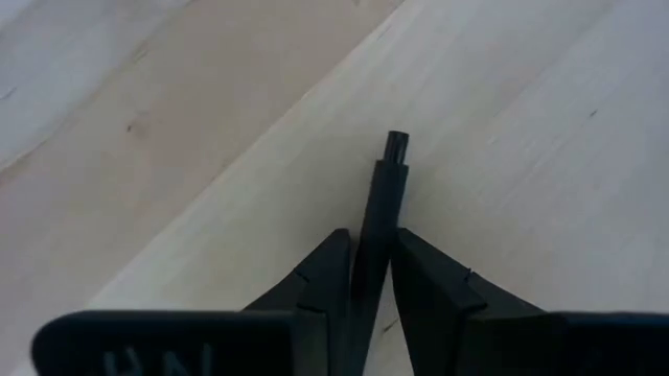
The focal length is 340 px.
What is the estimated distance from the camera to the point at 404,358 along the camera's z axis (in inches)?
4.08

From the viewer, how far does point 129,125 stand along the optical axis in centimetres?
10.3

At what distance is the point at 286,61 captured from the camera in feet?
0.334

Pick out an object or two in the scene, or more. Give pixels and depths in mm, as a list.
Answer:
- pen (382, 204): 97 mm

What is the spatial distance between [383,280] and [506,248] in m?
0.039

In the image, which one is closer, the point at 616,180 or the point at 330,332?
the point at 330,332

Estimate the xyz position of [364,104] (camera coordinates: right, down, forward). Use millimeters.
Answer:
(8, -26, 102)

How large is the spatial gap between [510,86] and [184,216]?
106 millimetres

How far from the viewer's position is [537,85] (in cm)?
10.1

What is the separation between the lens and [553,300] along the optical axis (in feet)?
0.337

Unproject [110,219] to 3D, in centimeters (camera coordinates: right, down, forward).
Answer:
(-7.0, 0.9, 10.4)

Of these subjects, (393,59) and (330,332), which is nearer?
(330,332)

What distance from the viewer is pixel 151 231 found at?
0.340 feet

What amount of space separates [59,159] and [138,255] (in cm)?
3.8

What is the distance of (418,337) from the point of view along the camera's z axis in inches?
3.09

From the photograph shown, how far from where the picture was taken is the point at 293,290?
0.067 meters

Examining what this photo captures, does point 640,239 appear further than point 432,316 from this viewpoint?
Yes

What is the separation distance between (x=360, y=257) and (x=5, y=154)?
113mm
